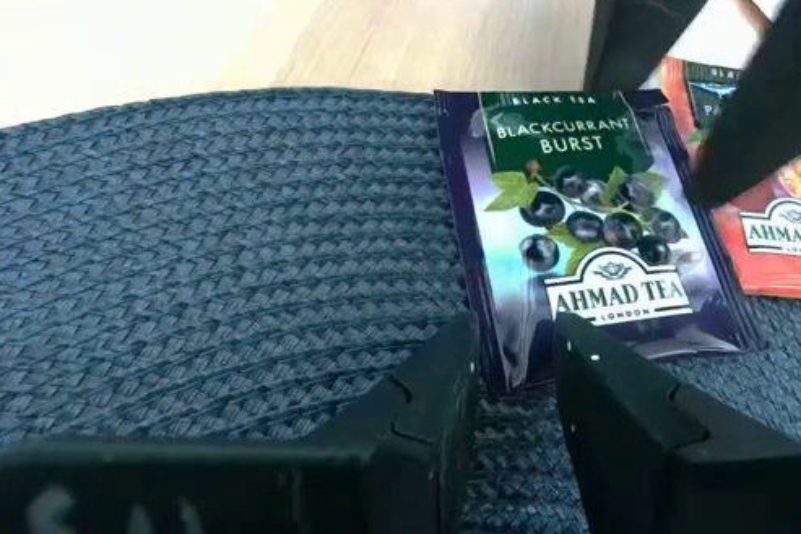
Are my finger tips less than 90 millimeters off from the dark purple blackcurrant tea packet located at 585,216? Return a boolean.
true
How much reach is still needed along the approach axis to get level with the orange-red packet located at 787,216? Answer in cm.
That'd be 3.9 centimeters.
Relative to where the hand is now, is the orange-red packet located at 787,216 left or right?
My answer: right.
